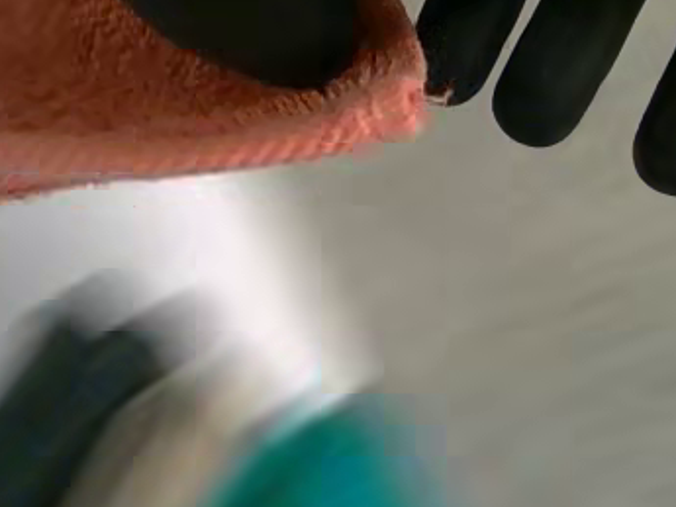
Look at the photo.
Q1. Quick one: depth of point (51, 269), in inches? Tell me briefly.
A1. About 16.1 inches.

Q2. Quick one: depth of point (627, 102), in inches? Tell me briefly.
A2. About 21.4 inches.

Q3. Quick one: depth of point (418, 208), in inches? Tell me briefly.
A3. About 24.6 inches.

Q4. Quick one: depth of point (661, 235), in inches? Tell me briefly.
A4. About 22.4 inches.

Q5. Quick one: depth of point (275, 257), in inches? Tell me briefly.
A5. About 24.7 inches.

